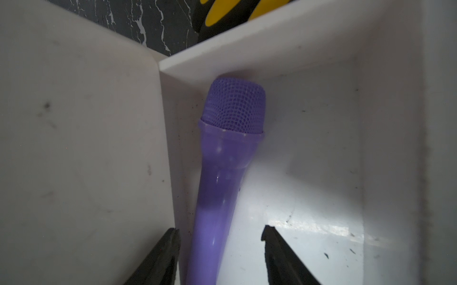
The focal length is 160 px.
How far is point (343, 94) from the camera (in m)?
0.116
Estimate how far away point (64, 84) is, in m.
0.061
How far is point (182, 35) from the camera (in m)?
0.182
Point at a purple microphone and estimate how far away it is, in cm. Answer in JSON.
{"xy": [230, 124], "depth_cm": 10.3}
